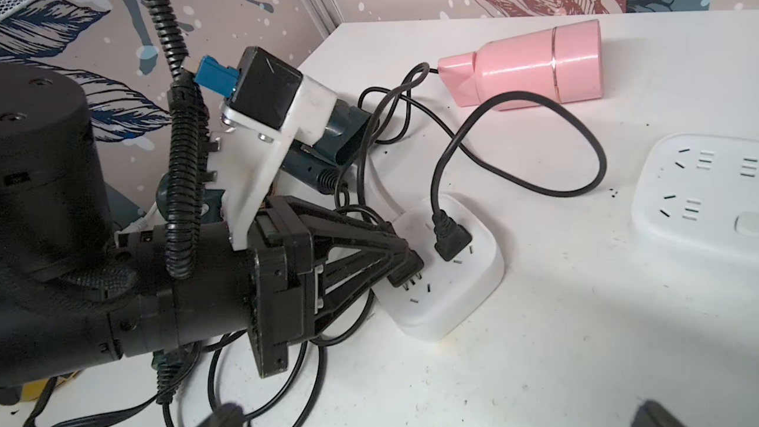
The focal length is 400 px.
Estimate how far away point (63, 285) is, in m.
0.161
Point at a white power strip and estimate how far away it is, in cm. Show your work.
Position in the image: (729, 195)
Edges: (714, 274), (738, 138)
Apparent size = sqrt((738 - 714)**2 + (274 - 138)**2) = 138 px
Actual size ~ 9.6 cm
Depth = focal length * actual size / apparent size = 400 * 9.6 / 138 = 27.8 cm
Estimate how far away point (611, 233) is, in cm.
30.2
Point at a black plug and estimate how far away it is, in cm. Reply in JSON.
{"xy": [451, 234], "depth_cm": 30.1}
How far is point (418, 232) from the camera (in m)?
0.330
